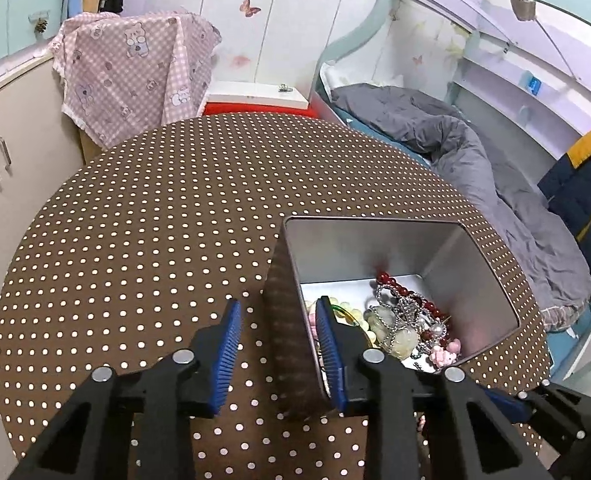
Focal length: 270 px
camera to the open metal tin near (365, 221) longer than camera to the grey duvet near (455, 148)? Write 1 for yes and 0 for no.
0

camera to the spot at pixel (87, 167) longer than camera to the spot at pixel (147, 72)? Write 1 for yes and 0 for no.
0

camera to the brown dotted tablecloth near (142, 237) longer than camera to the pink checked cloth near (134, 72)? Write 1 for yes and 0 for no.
0

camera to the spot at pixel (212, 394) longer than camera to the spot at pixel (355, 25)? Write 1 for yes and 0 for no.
0

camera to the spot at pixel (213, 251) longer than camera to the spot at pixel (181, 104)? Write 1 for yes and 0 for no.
0

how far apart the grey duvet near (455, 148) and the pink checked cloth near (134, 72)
About 125.8 centimeters.

